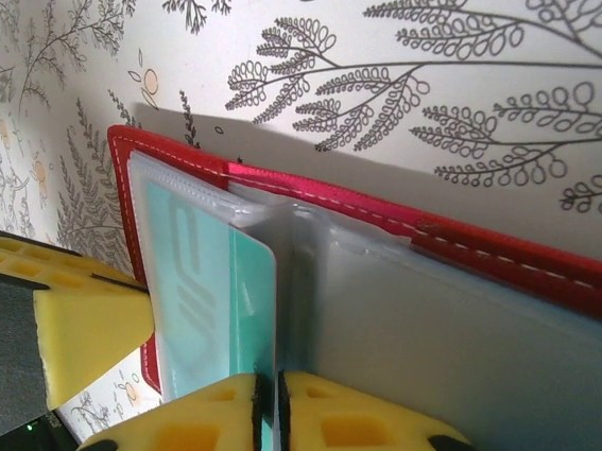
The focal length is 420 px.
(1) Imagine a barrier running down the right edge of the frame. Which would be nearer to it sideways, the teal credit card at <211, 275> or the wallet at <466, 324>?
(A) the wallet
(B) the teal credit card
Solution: A
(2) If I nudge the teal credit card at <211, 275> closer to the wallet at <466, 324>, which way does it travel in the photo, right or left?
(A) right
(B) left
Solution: A
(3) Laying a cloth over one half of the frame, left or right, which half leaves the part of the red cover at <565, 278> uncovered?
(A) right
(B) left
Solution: B
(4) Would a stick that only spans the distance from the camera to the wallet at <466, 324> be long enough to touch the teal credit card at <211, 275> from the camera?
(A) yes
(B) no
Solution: B
